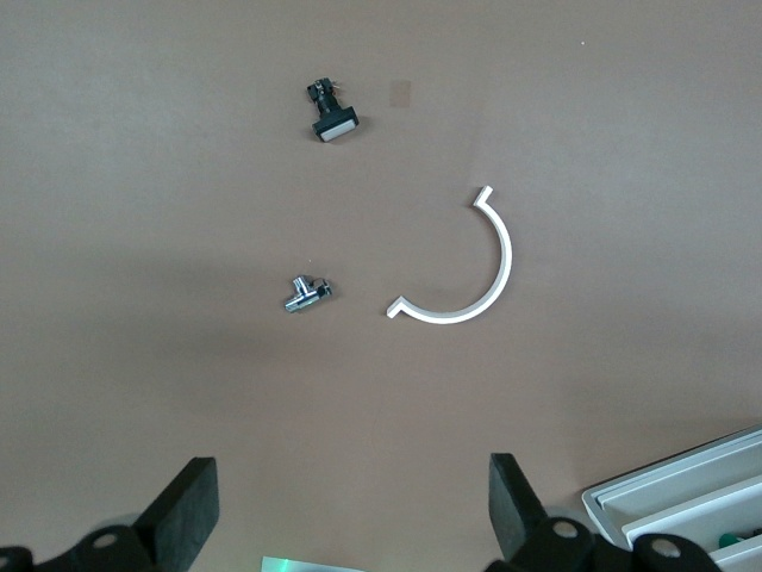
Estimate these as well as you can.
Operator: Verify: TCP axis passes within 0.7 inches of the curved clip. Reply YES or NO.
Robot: NO
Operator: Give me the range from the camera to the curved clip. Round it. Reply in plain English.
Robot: 22 inches.
